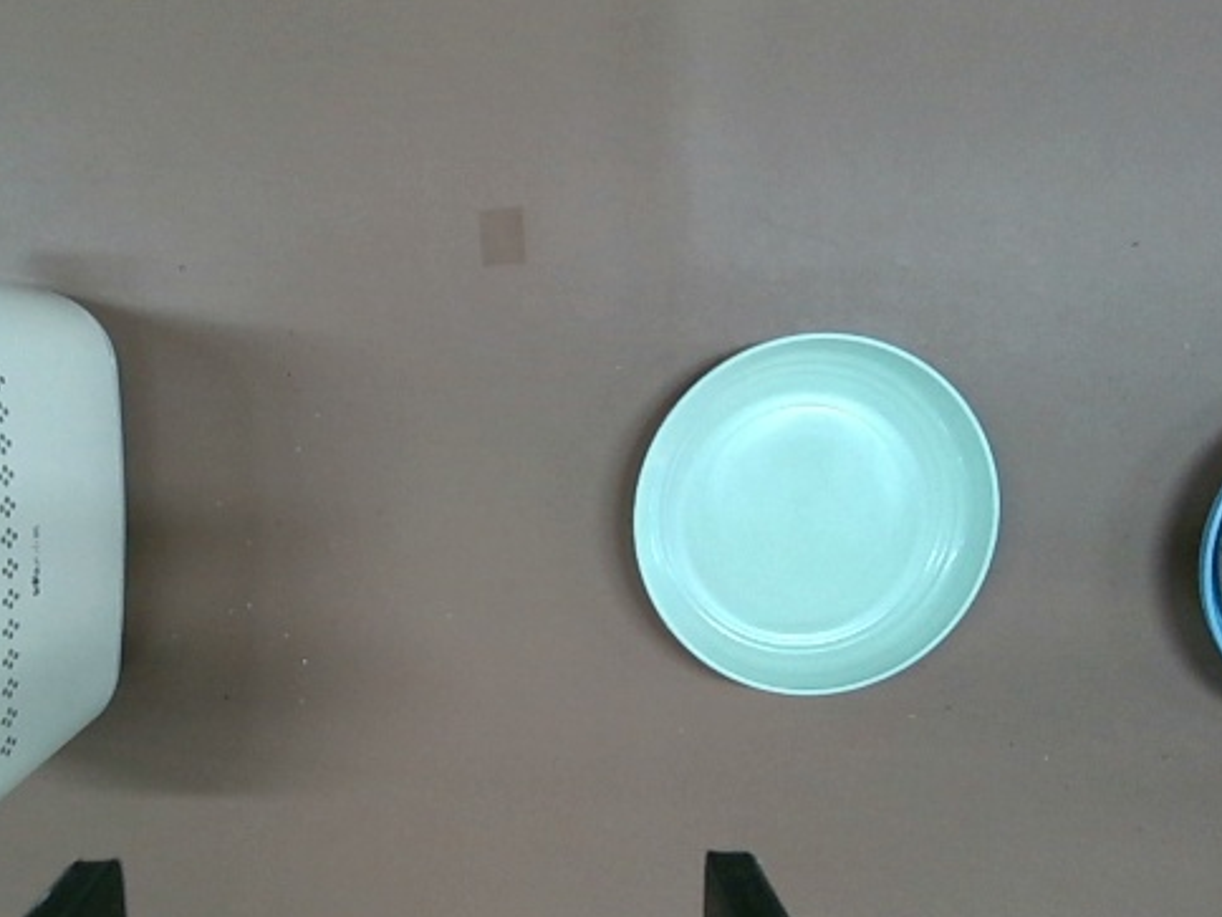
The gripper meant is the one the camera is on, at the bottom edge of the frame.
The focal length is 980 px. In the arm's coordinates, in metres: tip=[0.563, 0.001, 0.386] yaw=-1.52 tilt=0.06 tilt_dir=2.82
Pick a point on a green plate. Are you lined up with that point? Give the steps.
Green plate: pixel (814, 524)
Where the gripper would land: (480, 516)
Offset right in the image ~ 0.187 m
Offset up in the image ~ -0.005 m
Image right, in the arm's axes = (cos(yaw), sin(yaw)) = (cos(-1.52), sin(-1.52)) = (0.051, -0.999)
Image up, in the arm's axes = (-sin(yaw), cos(yaw)) = (0.999, 0.051)
Move = offset right * image right + offset up * image up = 0.187 * (0.051, -0.999) + (-0.005) * (0.999, 0.051) = (0.005, -0.187) m
Goal = tip + move = (0.563, 0.001) + (0.005, -0.187) = (0.568, -0.186) m
Distance to move = sqrt(0.005**2 + (-0.187)**2) = 0.187 m
Lined up (within 0.02 m)? 0.187 >= 0.02, so no
